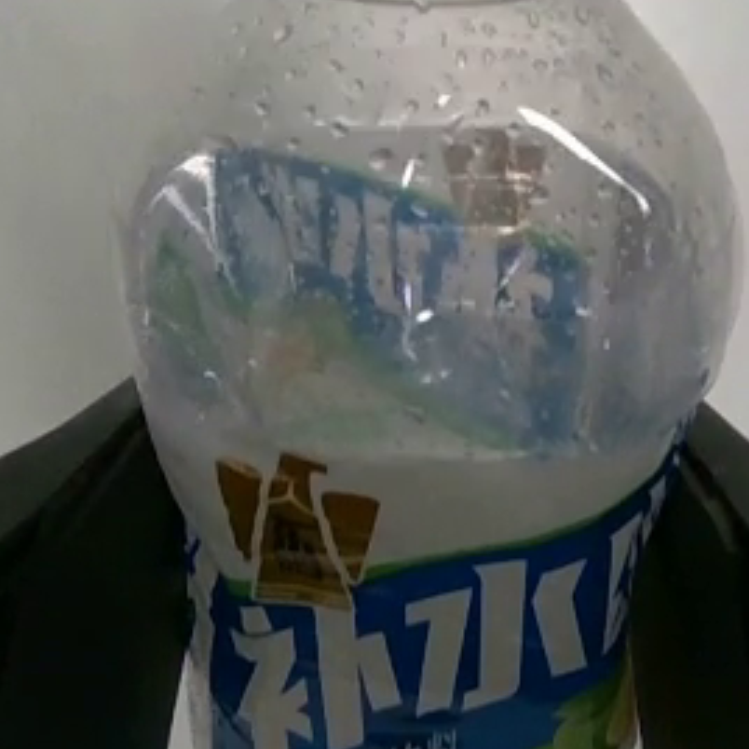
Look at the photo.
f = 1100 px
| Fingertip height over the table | 223 mm |
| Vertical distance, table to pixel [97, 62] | 0 mm |
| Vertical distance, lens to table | 366 mm |
